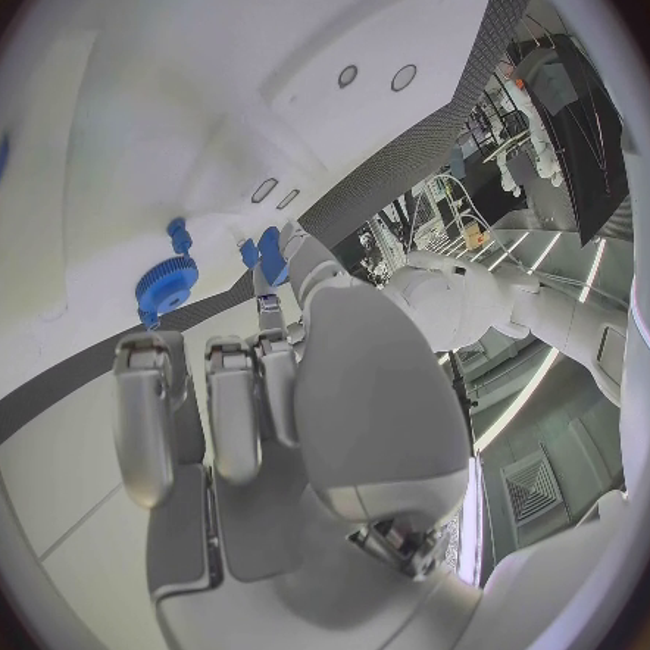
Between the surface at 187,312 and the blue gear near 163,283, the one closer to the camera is the blue gear near 163,283.
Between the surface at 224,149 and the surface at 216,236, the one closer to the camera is the surface at 224,149.
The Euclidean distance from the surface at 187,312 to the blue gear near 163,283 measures 16.9 cm.
